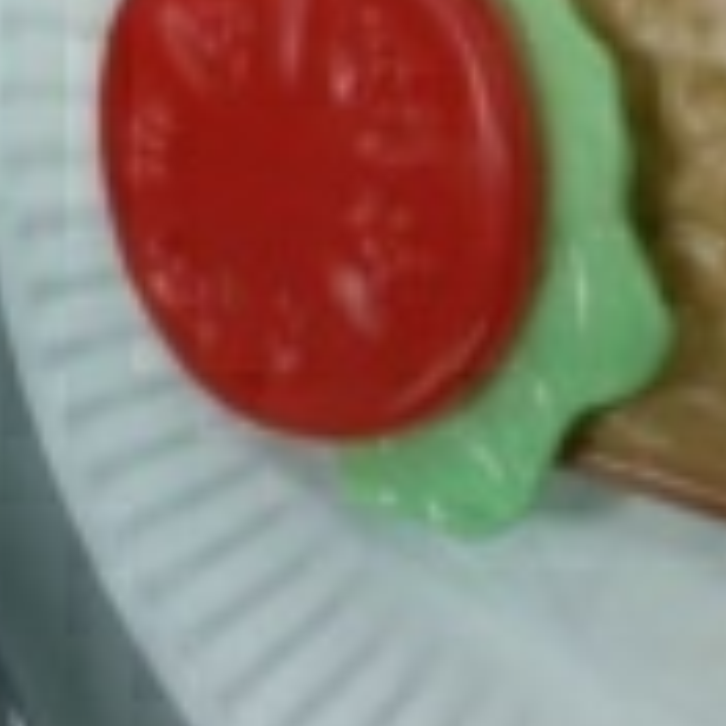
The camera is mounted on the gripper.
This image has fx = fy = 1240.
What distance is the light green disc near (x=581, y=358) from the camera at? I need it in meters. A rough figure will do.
It's 0.13 m away.
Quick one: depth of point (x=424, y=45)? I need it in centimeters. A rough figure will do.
The depth is 13 cm.
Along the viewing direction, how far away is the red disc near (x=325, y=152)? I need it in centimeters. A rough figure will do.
About 14 cm from the camera.
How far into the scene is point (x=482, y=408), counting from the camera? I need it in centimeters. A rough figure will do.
Roughly 14 cm from the viewpoint.
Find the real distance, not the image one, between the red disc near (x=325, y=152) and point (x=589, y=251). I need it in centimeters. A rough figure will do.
Looks like 3 cm.
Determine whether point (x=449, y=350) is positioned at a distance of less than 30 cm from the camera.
Yes
